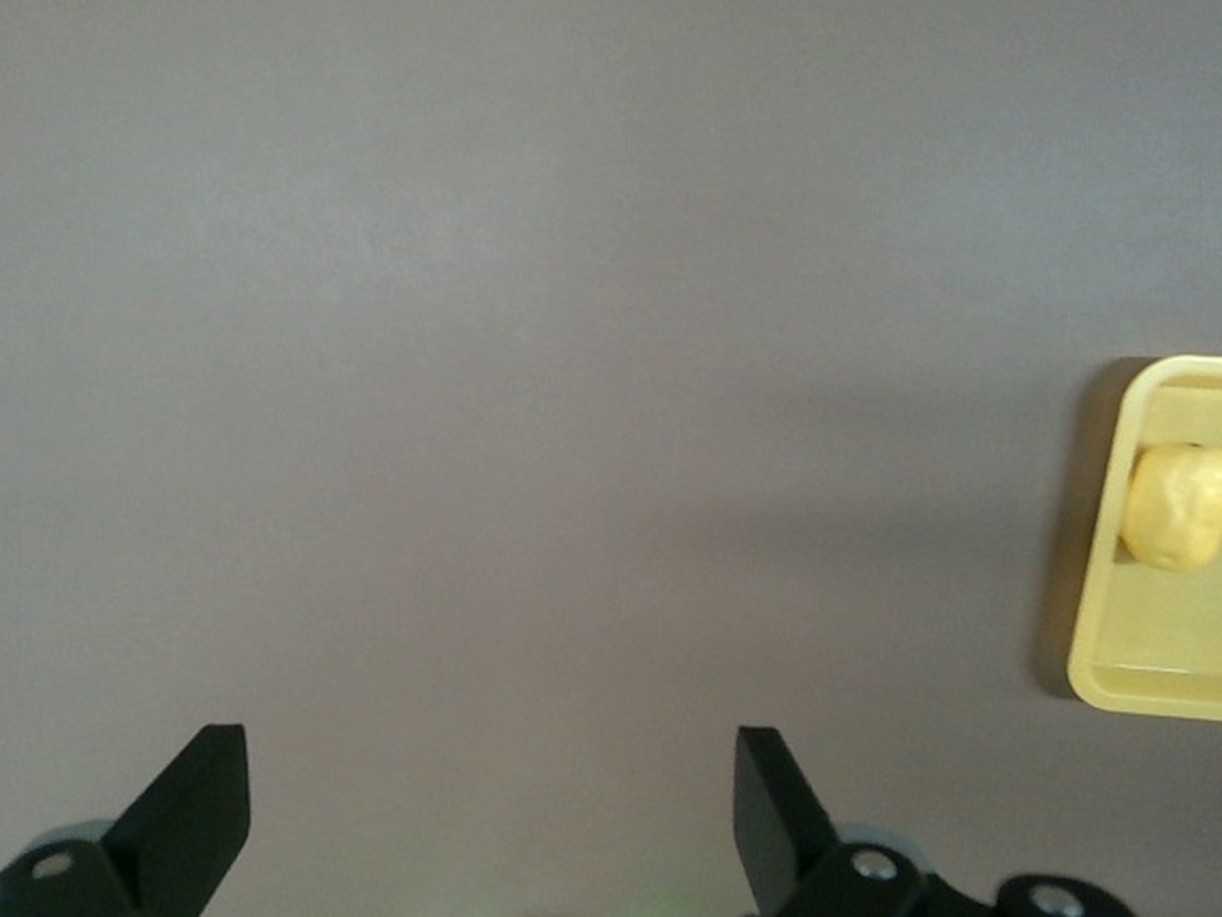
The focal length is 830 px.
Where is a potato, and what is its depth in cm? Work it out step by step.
Location: (1171, 509)
Endpoints: (1170, 445), (1170, 569)
Size in the image = 569 - 445 = 124 px
Real size ≈ 8.6 cm
Depth = focal length · real size / size in the image = 830 · 8.6 / 124 = 57.6 cm
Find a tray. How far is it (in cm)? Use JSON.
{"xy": [1114, 631], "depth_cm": 61.4}
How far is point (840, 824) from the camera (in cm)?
66.4
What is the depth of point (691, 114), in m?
0.581
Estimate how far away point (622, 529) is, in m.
0.639
